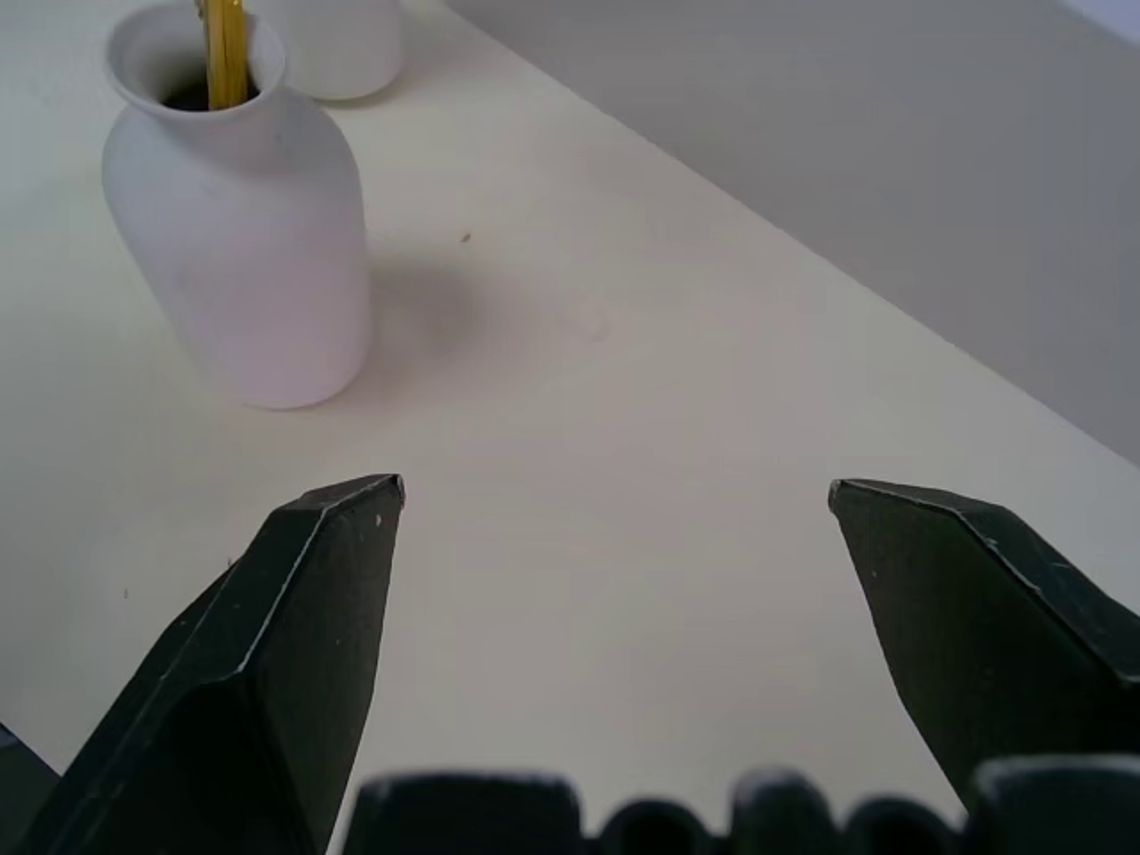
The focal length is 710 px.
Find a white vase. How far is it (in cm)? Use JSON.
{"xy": [236, 205], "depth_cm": 20.2}
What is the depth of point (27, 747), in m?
0.240
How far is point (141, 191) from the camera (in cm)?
20.4
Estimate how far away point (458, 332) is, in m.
0.342
